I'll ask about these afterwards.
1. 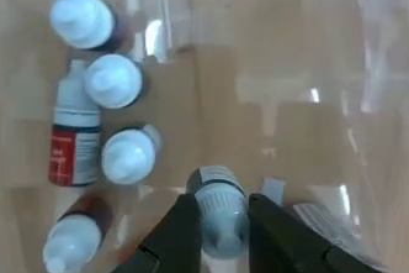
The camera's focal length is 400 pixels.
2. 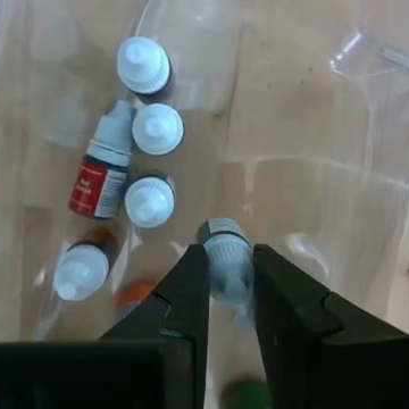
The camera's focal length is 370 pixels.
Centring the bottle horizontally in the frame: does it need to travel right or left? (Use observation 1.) right
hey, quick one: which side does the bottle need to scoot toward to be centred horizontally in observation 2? right
